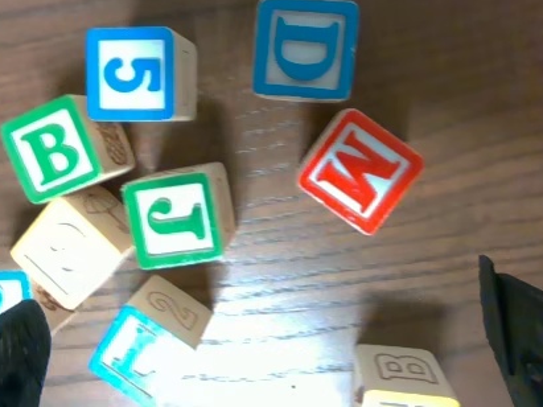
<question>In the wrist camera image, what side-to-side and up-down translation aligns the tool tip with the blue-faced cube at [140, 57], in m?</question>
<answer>0.036 to the left, 0.046 up</answer>
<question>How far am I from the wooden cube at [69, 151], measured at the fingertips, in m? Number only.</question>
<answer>0.089</answer>
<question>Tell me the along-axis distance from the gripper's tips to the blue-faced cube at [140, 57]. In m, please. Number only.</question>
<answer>0.069</answer>
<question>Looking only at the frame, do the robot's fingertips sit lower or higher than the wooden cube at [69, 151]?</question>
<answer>lower</answer>
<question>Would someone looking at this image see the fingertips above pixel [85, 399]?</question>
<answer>yes</answer>
